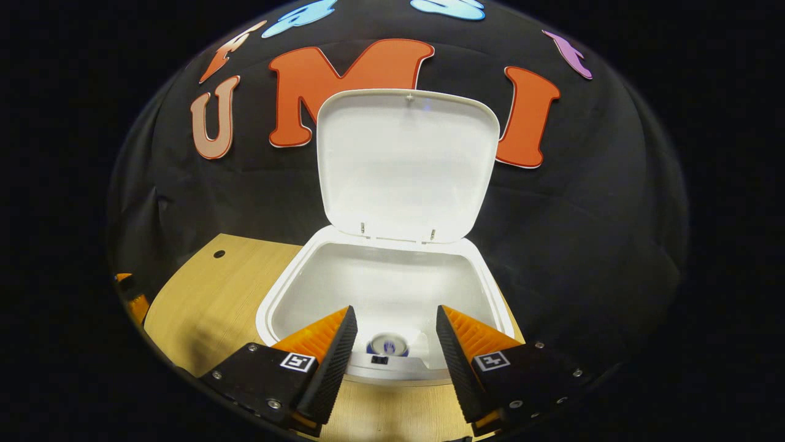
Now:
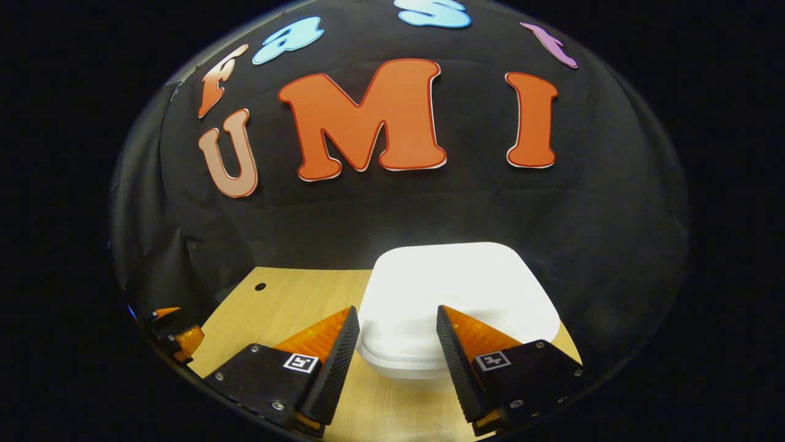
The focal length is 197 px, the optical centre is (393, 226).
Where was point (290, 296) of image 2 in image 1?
[245, 267]
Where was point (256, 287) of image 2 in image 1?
[215, 254]
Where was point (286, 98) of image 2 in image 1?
[275, 67]
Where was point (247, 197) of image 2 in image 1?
[219, 160]
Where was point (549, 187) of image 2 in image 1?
[530, 190]
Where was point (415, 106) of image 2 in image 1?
[399, 83]
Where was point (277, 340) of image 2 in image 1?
[225, 310]
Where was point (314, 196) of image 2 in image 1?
[281, 162]
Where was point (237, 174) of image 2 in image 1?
[214, 136]
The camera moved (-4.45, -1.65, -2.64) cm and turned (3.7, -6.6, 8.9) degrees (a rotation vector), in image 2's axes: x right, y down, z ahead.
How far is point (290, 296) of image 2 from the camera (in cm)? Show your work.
In image 1: (245, 267)
Lens distortion: too large to triangulate
Depth ≈ 55.7 cm
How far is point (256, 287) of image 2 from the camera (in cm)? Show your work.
In image 1: (215, 254)
Lens distortion: too large to triangulate
Depth ≈ 60.0 cm
